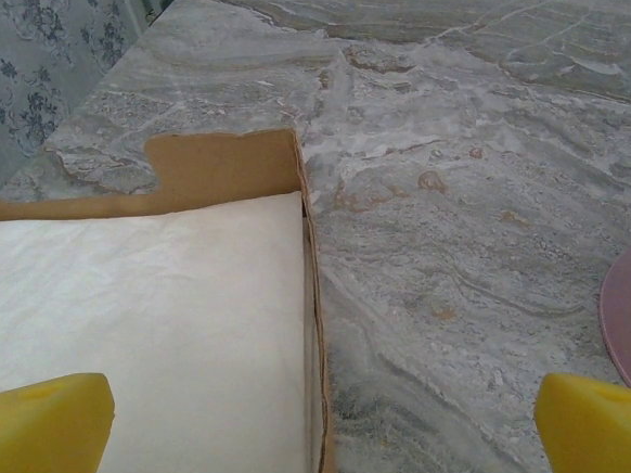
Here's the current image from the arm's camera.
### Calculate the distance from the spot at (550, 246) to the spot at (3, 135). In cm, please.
36 centimeters.

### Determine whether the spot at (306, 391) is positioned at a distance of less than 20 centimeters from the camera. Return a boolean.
True

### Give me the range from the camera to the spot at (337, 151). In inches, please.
9 inches.

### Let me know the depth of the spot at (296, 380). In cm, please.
13 centimeters.

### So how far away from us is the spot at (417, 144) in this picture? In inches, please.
9 inches.

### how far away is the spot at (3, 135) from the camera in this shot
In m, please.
0.31 meters.

